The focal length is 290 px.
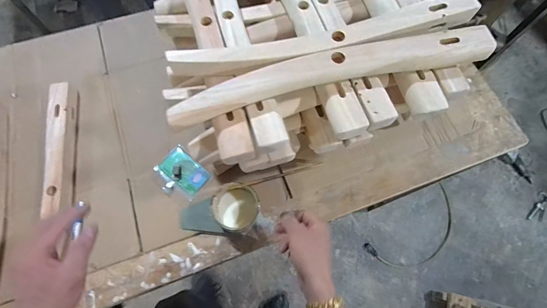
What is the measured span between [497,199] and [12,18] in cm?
269.4

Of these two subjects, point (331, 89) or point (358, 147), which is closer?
point (331, 89)

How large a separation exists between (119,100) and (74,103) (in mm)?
80

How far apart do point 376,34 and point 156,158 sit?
0.441 metres

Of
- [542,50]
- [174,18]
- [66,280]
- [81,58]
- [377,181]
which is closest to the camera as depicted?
[66,280]

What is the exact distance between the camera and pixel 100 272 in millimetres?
488

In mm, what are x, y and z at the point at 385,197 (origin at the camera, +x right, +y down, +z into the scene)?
(213, 83, 548)

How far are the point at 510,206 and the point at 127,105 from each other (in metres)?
1.626

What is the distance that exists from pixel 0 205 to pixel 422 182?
2.531 feet

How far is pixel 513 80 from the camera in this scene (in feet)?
5.237

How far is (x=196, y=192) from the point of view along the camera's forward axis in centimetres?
52.8

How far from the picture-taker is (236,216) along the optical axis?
506 millimetres

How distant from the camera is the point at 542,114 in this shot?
155.2 cm

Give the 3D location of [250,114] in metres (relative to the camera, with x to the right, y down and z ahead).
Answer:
(-0.031, -0.053, 0.384)

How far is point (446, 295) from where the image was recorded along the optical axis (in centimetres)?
111.9

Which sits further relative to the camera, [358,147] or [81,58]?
[81,58]

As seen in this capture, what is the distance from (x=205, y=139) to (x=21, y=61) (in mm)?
523

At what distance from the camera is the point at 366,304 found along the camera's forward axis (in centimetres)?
116.1

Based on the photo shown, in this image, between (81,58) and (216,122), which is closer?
(216,122)

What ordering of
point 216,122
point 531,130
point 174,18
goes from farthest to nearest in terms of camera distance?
point 531,130, point 174,18, point 216,122

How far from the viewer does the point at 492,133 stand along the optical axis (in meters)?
0.603

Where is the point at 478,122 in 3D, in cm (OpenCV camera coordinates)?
(43.2, -6.6, 60.6)

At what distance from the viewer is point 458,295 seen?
1113mm
